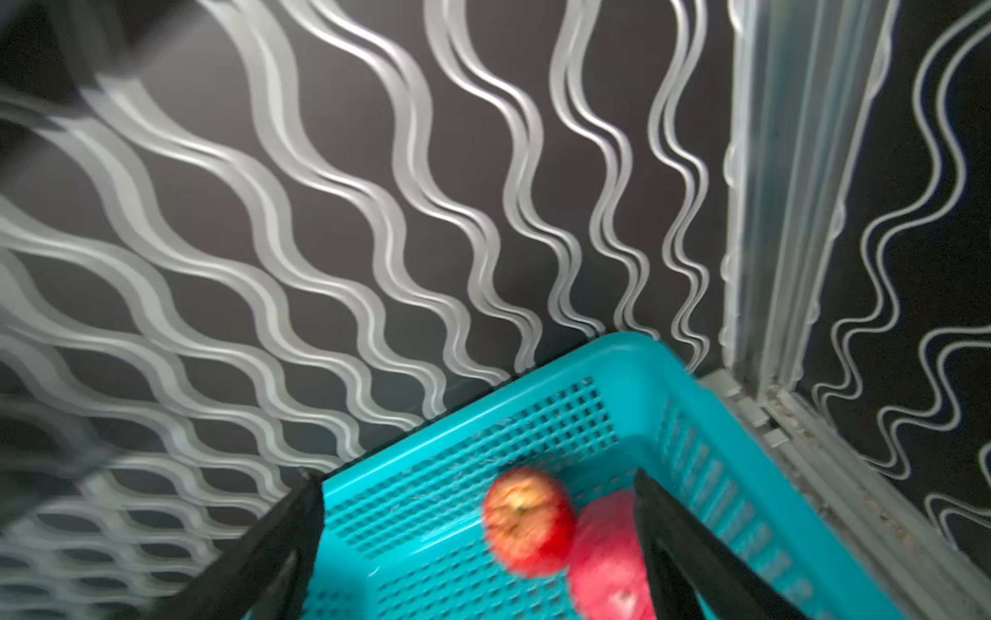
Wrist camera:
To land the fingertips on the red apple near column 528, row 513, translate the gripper 32 millimetres to the right, 143 millimetres down and 94 millimetres forward.
